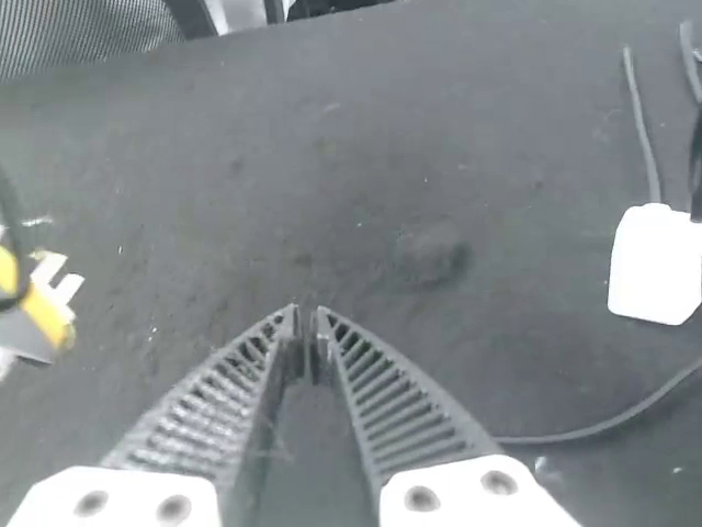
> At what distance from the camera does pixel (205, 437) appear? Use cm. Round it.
9
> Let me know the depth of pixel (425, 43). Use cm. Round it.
34
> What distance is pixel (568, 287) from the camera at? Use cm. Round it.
23
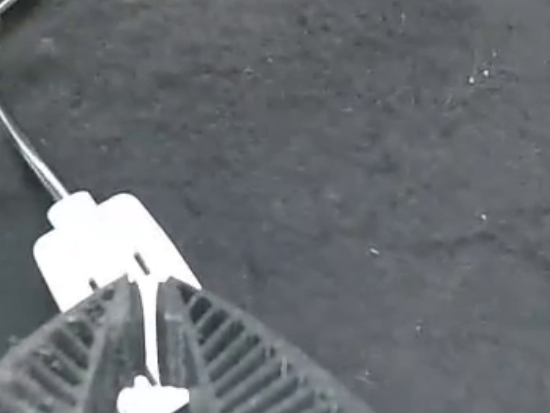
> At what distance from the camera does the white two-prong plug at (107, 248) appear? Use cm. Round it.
16
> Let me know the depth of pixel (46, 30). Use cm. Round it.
19
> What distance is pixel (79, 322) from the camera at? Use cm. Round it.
11
